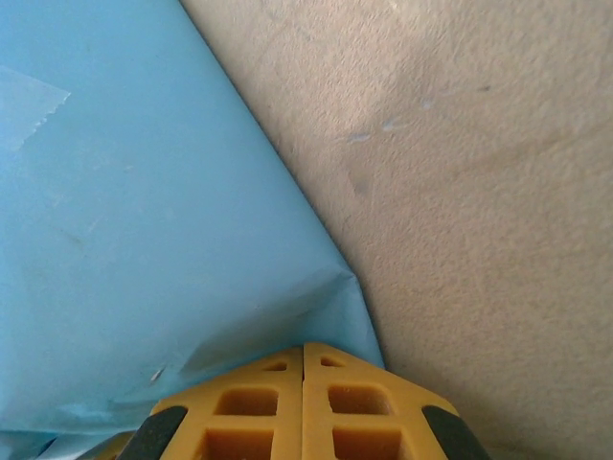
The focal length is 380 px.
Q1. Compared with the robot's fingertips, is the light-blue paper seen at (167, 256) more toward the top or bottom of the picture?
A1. top

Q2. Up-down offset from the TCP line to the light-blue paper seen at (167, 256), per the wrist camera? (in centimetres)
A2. 3.6cm up

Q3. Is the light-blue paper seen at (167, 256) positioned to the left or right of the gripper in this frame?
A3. left

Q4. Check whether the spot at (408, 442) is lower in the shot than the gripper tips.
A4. yes

